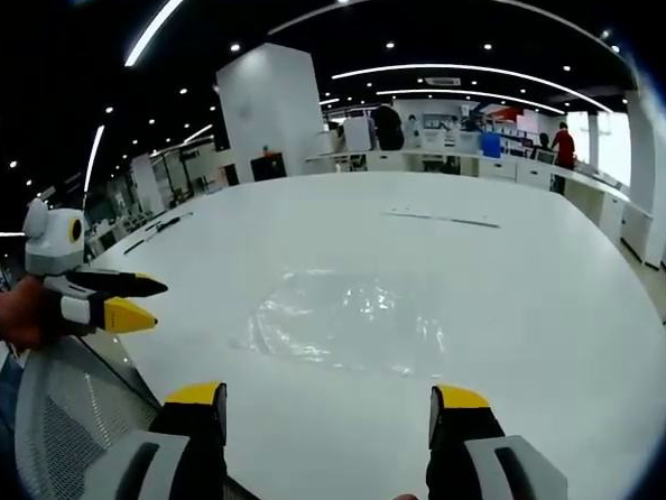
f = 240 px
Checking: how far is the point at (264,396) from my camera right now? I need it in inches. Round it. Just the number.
7
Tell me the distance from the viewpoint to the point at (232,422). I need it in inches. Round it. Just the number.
6
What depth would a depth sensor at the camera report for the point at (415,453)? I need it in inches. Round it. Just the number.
5
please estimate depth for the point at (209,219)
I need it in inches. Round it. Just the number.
33
